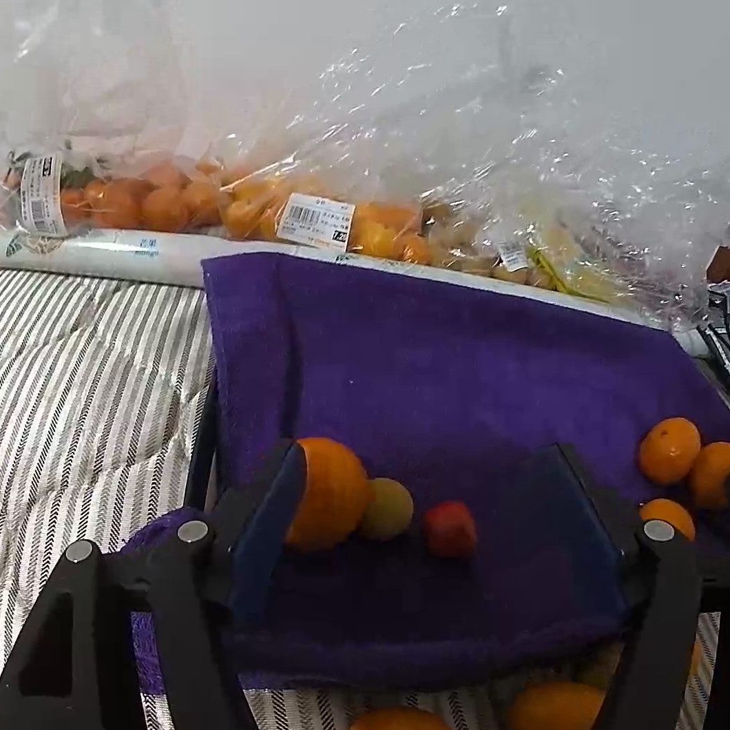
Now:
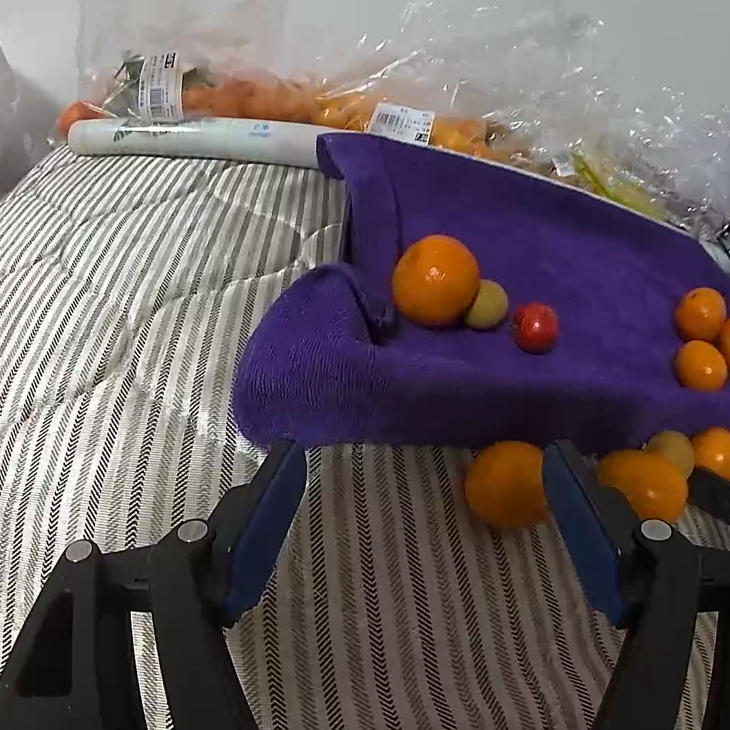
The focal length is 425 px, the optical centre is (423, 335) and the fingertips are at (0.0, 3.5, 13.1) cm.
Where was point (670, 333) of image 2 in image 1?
[635, 477]
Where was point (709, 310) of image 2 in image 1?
[680, 448]
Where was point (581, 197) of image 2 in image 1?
[532, 306]
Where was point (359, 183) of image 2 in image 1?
[234, 343]
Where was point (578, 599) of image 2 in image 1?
out of view
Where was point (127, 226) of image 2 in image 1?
[9, 380]
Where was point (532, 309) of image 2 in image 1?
[444, 515]
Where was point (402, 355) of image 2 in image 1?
[268, 642]
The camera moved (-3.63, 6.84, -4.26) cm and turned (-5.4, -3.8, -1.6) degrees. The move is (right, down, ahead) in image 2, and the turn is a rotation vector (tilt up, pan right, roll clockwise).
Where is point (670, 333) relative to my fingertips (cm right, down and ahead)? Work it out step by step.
Same point in image 1: (635, 477)
Lens distortion: too large to triangulate
Depth ≈ 26.4 cm
Right of the camera ≈ 17.5 cm
Down from the camera ≈ -0.1 cm
From the fingertips = (right, down, depth) − fingertips = (17.5, -0.1, 26.4) − (0.0, 3.5, 13.1) = (17.5, -3.6, 13.3) cm
Would closing now pinch that exact spot? no
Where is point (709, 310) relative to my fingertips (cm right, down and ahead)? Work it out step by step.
Same point in image 1: (680, 448)
Lens distortion: too large to triangulate
Depth ≈ 24.2 cm
Right of the camera ≈ 19.6 cm
Down from the camera ≈ -1.7 cm
From the fingertips = (right, down, depth) − fingertips = (19.6, -1.7, 24.2) − (0.0, 3.5, 13.1) = (19.6, -5.2, 11.1) cm
Would closing now pinch that exact spot? no
